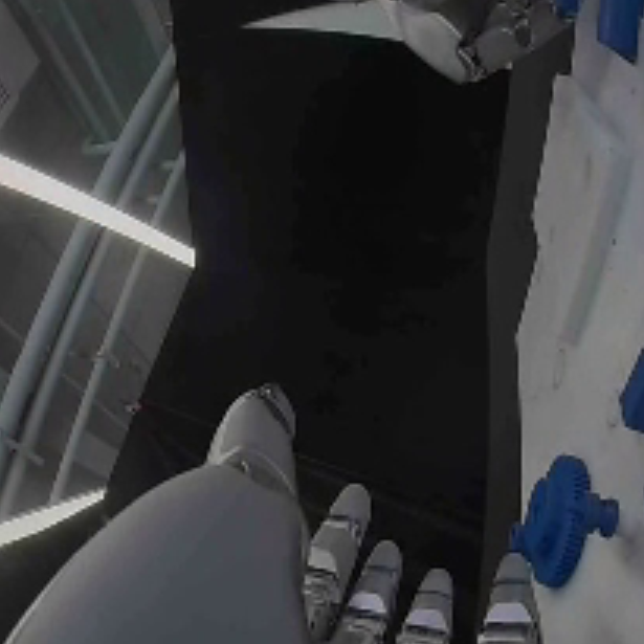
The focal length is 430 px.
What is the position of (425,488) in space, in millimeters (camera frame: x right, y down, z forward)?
(318, 379, 1211)

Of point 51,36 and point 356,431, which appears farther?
point 51,36

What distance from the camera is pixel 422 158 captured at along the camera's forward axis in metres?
1.389

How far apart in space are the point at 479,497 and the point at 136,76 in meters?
2.842

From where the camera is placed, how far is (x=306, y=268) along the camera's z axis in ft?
5.614

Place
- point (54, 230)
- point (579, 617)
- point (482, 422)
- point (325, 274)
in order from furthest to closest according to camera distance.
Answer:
point (54, 230), point (325, 274), point (482, 422), point (579, 617)

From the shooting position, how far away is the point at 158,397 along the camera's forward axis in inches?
61.14

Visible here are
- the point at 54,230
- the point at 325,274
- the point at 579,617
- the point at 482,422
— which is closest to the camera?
the point at 579,617

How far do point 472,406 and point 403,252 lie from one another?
500 mm

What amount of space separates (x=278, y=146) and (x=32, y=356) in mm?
1491

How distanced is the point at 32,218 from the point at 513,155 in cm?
244.2

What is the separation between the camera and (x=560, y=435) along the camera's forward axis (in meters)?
0.248

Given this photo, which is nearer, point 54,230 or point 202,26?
point 202,26

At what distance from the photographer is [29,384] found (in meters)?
1.815

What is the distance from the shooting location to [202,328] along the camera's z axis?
169.7cm

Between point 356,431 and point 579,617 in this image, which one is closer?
point 579,617

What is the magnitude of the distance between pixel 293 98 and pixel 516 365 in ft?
4.018

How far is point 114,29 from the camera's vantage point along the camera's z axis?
245.4cm

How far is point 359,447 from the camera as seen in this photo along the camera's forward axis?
51.67 inches

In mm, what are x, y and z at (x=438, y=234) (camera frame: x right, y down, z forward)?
(404, -249, 1477)

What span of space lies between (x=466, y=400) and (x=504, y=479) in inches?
40.07

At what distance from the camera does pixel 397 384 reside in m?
1.407

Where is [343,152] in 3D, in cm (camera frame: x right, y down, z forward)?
(8.6, -46.5, 145.1)
